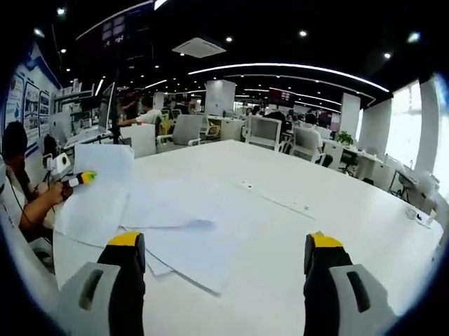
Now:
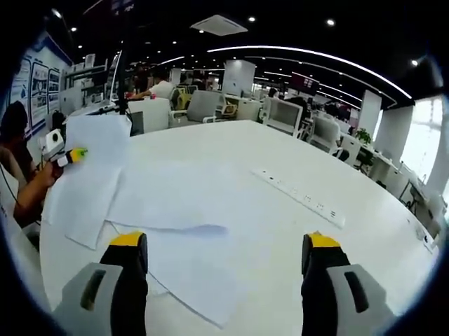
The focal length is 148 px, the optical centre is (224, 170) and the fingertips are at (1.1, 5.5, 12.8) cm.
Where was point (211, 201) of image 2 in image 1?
[202, 207]
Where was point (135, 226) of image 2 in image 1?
[142, 227]
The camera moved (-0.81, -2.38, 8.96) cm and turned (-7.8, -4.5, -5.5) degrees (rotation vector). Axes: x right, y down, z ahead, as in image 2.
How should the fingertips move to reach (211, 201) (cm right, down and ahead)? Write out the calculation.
Match in image 1: (202, 207)
Lens distortion: too large to triangulate
Estimated depth ≈ 29.0 cm
Right of the camera ≈ -2.7 cm
Down from the camera ≈ 6.3 cm
Offset = (right, down, depth) − fingertips = (-2.7, 6.3, 29.0) − (1.1, 5.5, 12.8) = (-3.8, 0.8, 16.2) cm
Between the fingers? no
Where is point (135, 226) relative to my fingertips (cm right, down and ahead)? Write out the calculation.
Match in image 1: (142, 227)
Lens distortion: significant, but it mostly cancels in the depth
Without the rotation = (142, 227) rotated by (7.8, 4.5, 5.5) degrees = (156, 196)
Disparity in y = 196 − 226 = -30 px
Pixels from centre = 196 − 170 = 26 px
Depth = (focal length × move down − pixels from centre × move ahead) ÷ disparity = (148 × (-2.38) − 26 × 8.96) ÷ (-30) = (-352.24 − 232.96) ÷ (-30) = -585.2 ÷ (-30) = 19.5 cm
Right of the camera ≈ -14.5 cm
Down from the camera ≈ 9.2 cm
Offset = (right, down, depth) − fingertips = (-14.5, 9.2, 19.5) − (1.1, 5.5, 12.8) = (-15.6, 3.7, 6.7) cm
Between the fingers? no
